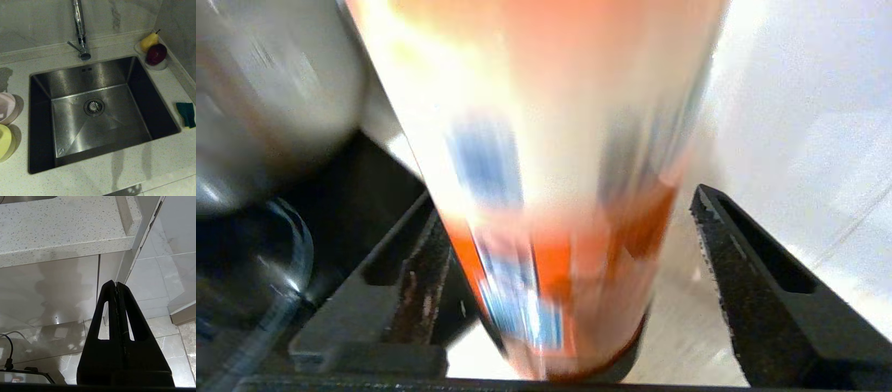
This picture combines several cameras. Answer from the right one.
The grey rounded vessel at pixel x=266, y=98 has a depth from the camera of twenty-two centimetres.
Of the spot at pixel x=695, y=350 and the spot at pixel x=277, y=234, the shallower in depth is the spot at pixel x=695, y=350.
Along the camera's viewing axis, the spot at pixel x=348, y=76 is twenty-seven centimetres out.
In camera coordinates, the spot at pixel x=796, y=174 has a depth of eighteen centimetres.
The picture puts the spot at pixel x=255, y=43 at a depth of twenty centimetres.
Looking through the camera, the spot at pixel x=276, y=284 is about twenty-two centimetres away.
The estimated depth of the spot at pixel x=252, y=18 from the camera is twenty centimetres.
